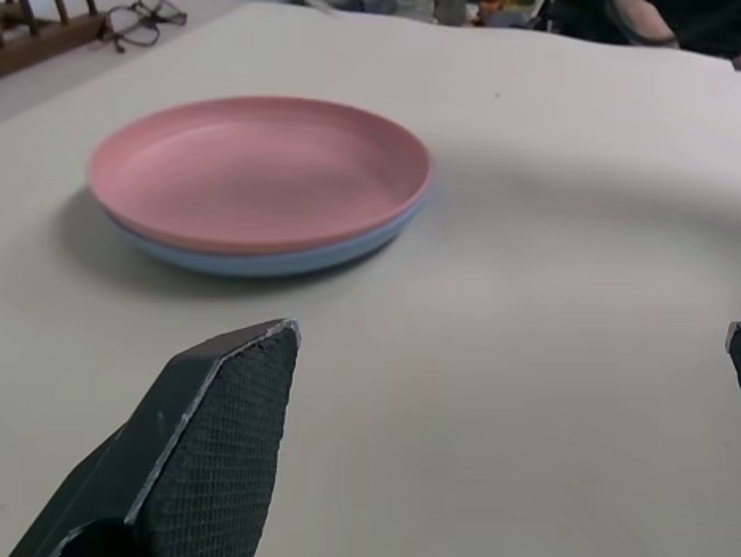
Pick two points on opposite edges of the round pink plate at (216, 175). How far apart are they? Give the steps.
True span ~ 18.4 cm
Edges: (89, 175), (428, 175)
Apparent span = 428 - 89 = 339 px
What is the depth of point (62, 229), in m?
0.349
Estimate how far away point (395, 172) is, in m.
0.395
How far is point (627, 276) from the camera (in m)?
0.337
